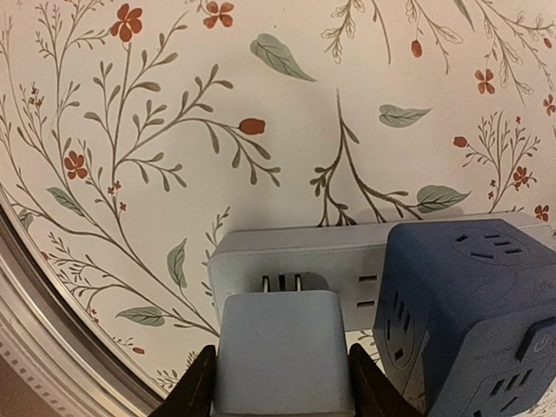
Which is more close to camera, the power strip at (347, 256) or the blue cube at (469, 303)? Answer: The blue cube.
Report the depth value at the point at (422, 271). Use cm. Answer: 8.1 centimetres.
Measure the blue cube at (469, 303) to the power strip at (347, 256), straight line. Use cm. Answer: 5.7 centimetres.
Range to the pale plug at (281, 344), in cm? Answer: 8.2 centimetres.
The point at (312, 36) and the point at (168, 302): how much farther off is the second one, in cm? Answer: 3.7 centimetres.
